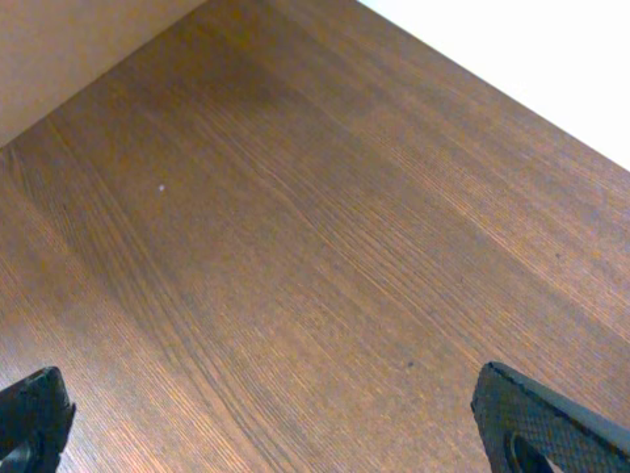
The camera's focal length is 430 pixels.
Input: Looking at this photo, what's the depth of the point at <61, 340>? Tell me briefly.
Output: Roughly 346 millimeters.
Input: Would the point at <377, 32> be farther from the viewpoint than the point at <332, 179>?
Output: yes
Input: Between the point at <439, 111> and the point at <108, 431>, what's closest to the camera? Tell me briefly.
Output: It looks like the point at <108, 431> is nearer.
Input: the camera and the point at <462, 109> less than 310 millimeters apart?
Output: no
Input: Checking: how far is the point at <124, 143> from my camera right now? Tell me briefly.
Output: 428 millimeters.
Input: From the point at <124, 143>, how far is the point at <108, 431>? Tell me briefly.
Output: I get 275 millimeters.
